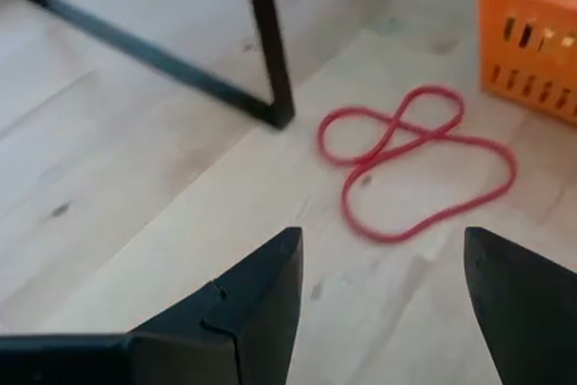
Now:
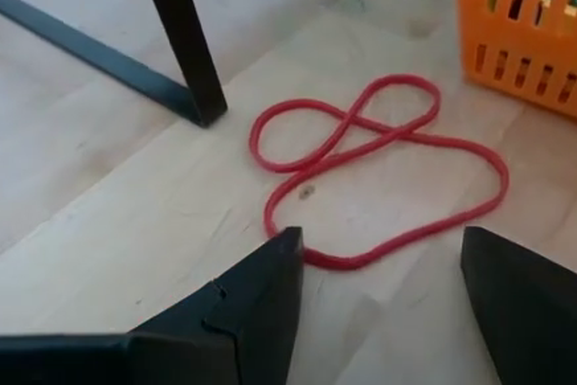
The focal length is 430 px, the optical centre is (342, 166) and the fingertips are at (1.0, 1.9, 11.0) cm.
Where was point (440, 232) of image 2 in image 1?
[467, 210]
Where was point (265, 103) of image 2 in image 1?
[325, 109]
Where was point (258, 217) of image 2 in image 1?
[334, 202]
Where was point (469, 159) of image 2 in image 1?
[487, 154]
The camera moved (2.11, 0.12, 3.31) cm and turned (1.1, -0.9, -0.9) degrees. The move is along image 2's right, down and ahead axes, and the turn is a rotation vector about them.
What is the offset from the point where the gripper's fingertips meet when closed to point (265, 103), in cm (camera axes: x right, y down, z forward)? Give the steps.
In image 1: (325, 109)
Lens distortion: small
Without the rotation = (325, 109) rotated by (-1.1, 0.9, 0.9) degrees = (333, 117)
Disparity in x = 333 - 265 = 68 px
Pixels from centre = 333 - 342 = -9 px
Depth = (focal length * move right - pixels from centre * move ahead) / disparity = (430 * 2.11 - (-9) * 3.31) / 68 = (907.3 - (-29.79)) / 68 = 937.09 / 68 = 13.8 cm
Right of the camera = (x - centre x) * depth / focal length = (265 - 342) * 13.8 / 430 = -2.5 cm
Down from the camera = (y - centre y) * depth / focal length = (103 - 166) * 13.8 / 430 = -2.0 cm
From the fingertips = (right, down, depth) - fingertips = (-2.5, -2.0, 13.8) - (1.0, 1.9, 11.0) = (-3.5, -3.9, 2.8) cm
Between the fingers? no
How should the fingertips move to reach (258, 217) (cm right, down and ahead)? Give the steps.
In image 1: (334, 202)
Lens distortion: small
Without the rotation = (334, 202) rotated by (-1.1, 0.9, 0.9) degrees = (340, 210)
Disparity in x = 340 - 258 = 82 px
Pixels from centre = 340 - 342 = -2 px
Depth = (focal length * move right - pixels from centre * move ahead) / disparity = (430 * 2.11 - (-2) * 3.31) / 82 = (907.3 - (-6.62)) / 82 = 913.92 / 82 = 11.1 cm
Right of the camera = (x - centre x) * depth / focal length = (258 - 342) * 11.1 / 430 = -2.2 cm
Down from the camera = (y - centre y) * depth / focal length = (217 - 166) * 11.1 / 430 = 1.3 cm
From the fingertips = (right, down, depth) - fingertips = (-2.2, 1.3, 11.1) - (1.0, 1.9, 11.0) = (-3.2, -0.6, 0.1) cm
Between the fingers? maybe
